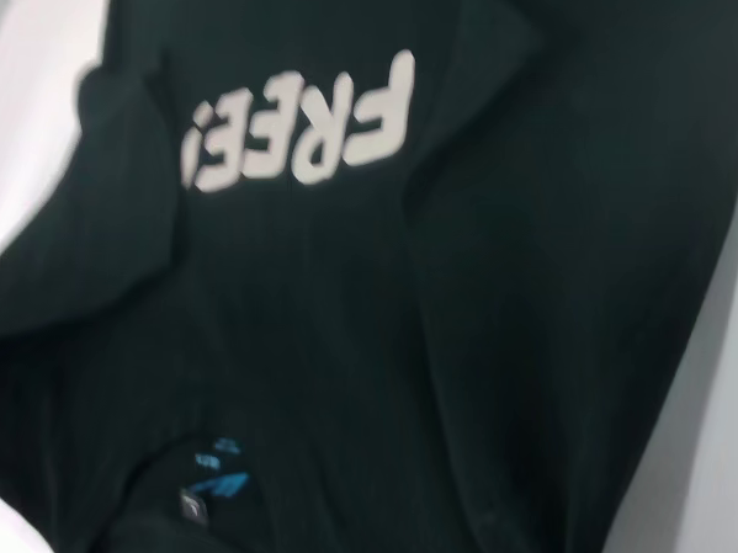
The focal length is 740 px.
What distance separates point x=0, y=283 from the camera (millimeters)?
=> 586 millimeters
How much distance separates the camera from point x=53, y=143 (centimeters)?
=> 60.0 centimeters
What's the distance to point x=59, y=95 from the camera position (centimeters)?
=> 61.9 centimeters
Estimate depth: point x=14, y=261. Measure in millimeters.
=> 578 millimeters
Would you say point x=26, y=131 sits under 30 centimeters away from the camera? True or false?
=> false
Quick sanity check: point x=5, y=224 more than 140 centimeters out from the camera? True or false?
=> false
